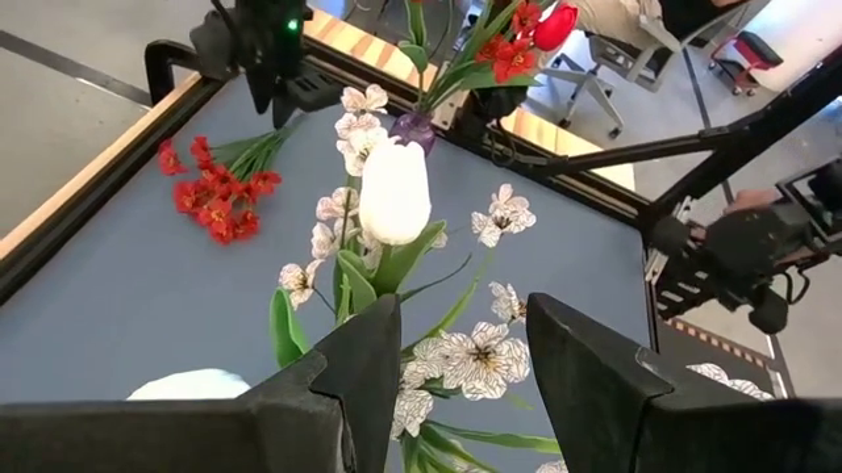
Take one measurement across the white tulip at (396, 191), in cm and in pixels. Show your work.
Actual span: about 3.0 cm
Endpoints: (361, 191), (428, 191)
Apparent span = 428 - 361 = 67 px
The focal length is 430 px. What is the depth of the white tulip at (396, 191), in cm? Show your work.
Depth = focal length * actual span / apparent span = 430 * 3.0 / 67 = 19.3 cm
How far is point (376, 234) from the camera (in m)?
0.194
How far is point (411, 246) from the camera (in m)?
0.222
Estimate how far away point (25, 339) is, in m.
0.370
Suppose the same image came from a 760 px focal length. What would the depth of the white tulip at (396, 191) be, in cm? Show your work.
Depth = focal length * actual span / apparent span = 760 * 3.0 / 67 = 34.0 cm
